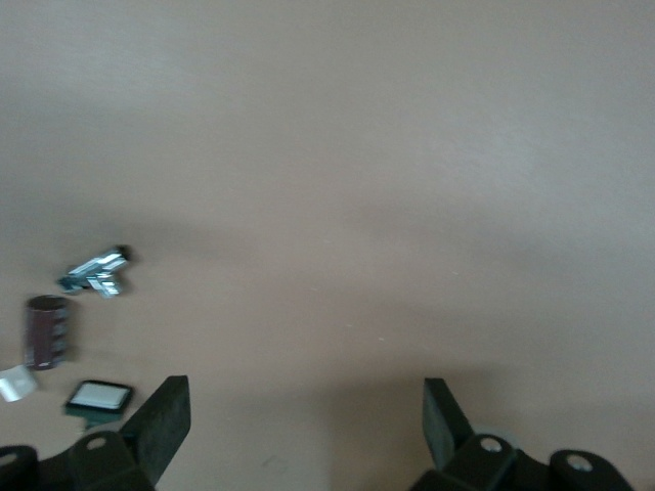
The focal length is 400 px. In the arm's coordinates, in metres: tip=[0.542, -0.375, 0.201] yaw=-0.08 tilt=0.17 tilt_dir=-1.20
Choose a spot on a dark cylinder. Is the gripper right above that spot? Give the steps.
Dark cylinder: pixel (46, 330)
Where the gripper would land: (302, 263)
Gap right in the image ≈ -0.224 m
Gap up in the image ≈ -0.045 m
Image right, in the arm's axes = (cos(yaw), sin(yaw)) = (cos(-0.08), sin(-0.08)) = (0.997, -0.080)
Image up, in the arm's axes = (-sin(yaw), cos(yaw)) = (0.080, 0.997)
Move = gap right × image right + gap up × image up = -0.224 × (0.997, -0.080) + (-0.045) × (0.080, 0.997) = (-0.227, -0.027) m
New position = tip + move = (0.542, -0.375) + (-0.227, -0.027) = (0.315, -0.402) m
Distance to move = √((-0.227)² + (-0.027)²) = 0.229 m
Lined up (within 0.02 m)? 0.229 ≥ 0.02, so no
